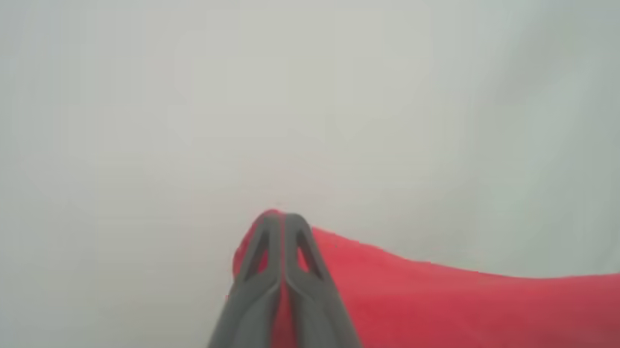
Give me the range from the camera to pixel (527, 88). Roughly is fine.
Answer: 47 centimeters.
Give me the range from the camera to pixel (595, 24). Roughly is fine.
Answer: 48 centimeters.
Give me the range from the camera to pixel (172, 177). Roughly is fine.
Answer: 32 centimeters.
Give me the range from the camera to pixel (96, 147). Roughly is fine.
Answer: 28 centimeters.
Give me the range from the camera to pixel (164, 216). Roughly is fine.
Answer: 32 centimeters.
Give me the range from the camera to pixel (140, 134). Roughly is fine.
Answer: 29 centimeters.
